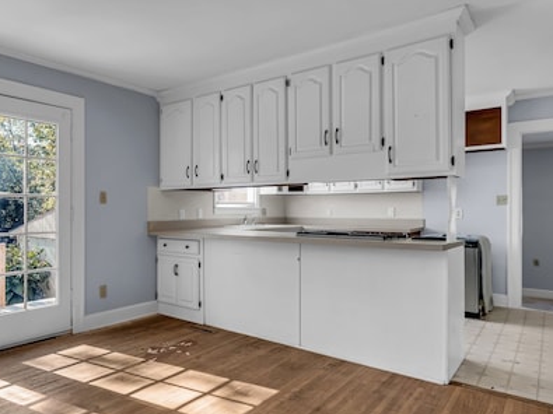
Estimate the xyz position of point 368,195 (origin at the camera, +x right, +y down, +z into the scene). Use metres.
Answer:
(1.15, -0.15, 5.65)

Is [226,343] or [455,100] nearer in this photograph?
[455,100]

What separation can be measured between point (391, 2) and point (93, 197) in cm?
293

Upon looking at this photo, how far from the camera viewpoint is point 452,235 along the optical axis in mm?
3212

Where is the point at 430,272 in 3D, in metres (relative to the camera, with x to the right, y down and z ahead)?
(0.99, 0.43, 2.94)

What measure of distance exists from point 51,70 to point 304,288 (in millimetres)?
2884

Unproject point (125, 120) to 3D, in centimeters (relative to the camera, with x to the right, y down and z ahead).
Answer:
(-156, -88, 420)

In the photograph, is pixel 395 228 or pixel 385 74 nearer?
pixel 385 74

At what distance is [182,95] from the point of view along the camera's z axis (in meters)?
4.40

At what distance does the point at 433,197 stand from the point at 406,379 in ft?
9.59

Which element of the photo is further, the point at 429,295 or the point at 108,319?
the point at 108,319

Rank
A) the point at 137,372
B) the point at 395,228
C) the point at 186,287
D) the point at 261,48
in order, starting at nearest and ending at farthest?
the point at 137,372 < the point at 261,48 < the point at 186,287 < the point at 395,228

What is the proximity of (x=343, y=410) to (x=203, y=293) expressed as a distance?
200cm

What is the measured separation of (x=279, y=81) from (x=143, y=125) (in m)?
1.61

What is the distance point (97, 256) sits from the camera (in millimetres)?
3891

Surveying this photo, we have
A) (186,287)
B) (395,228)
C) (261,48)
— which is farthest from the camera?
(395,228)

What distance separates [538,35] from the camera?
11.4 feet

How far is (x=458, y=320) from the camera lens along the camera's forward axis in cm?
321

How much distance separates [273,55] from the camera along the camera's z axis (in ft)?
11.8

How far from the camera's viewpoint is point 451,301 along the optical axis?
302 cm

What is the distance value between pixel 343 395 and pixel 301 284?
0.97 m

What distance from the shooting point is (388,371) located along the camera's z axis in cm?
307

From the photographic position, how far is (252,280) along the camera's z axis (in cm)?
377
